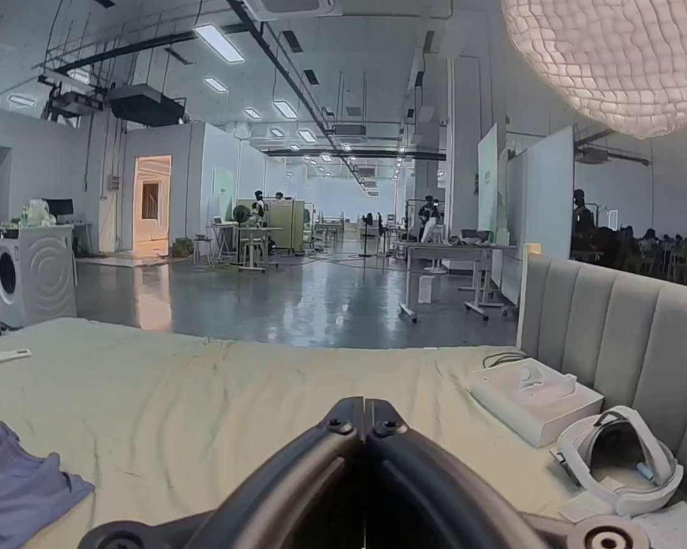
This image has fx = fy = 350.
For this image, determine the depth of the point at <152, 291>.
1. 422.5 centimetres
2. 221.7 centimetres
1

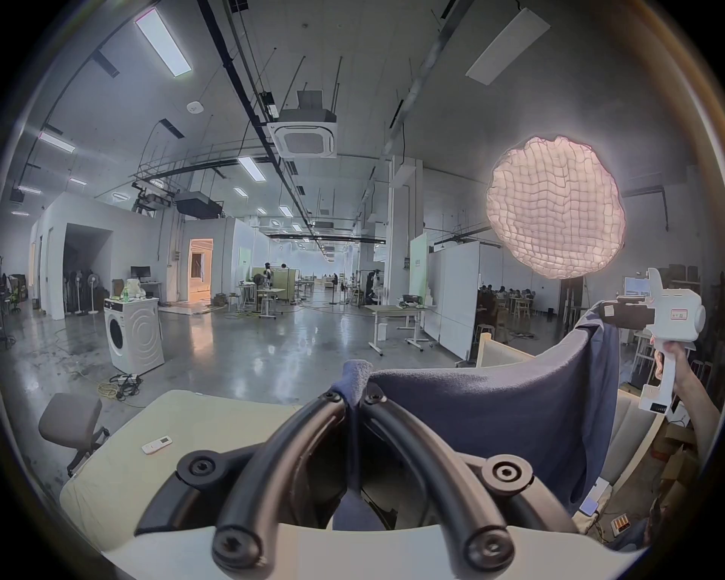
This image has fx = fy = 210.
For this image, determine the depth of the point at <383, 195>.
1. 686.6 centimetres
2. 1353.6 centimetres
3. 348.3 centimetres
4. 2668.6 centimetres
1

